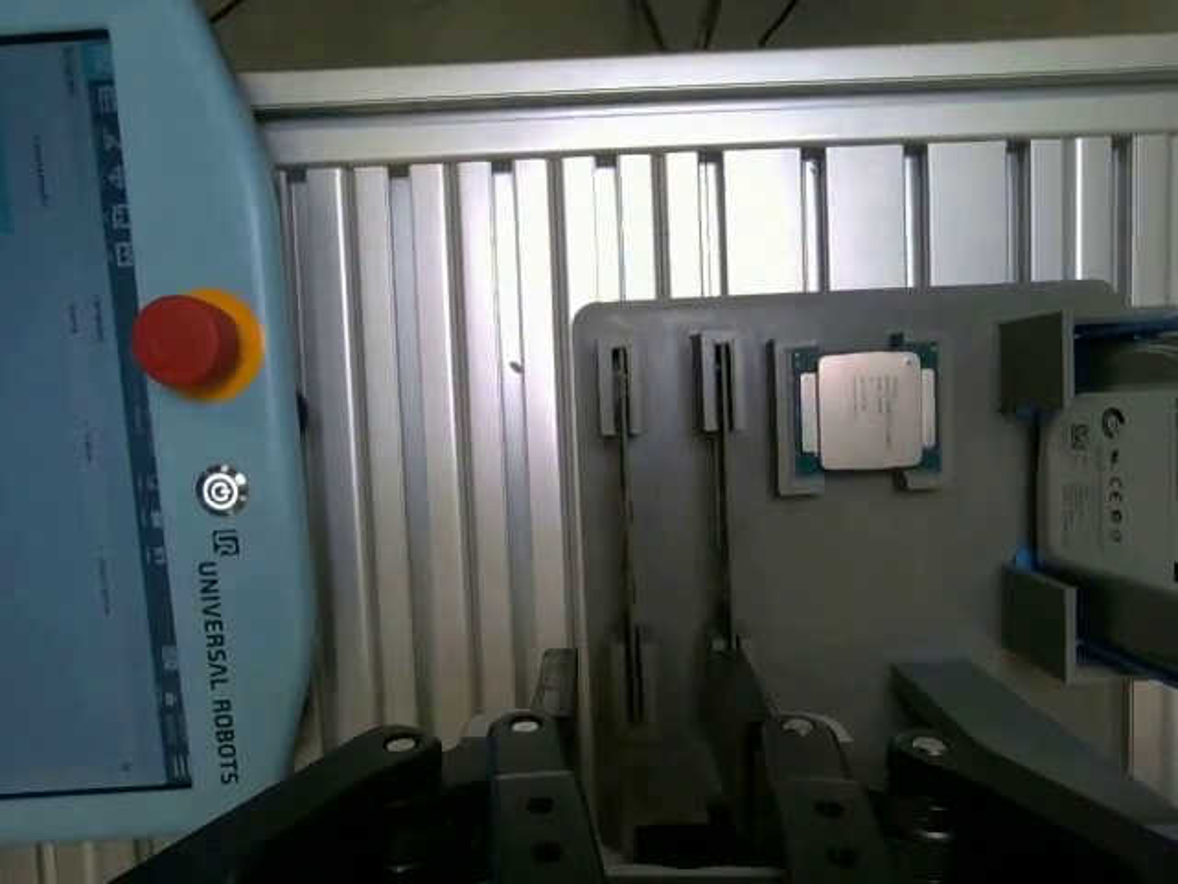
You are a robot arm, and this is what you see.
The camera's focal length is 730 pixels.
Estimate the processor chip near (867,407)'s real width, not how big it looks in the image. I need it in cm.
Maybe 4cm.
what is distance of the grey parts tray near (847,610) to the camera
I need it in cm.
The depth is 28cm.
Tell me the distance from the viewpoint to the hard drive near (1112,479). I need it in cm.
That's 23cm.
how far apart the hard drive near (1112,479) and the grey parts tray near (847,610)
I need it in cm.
Looks like 10cm.
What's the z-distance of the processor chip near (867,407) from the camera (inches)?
10in or so.
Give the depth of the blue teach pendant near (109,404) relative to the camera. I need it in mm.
I'd estimate 249mm.
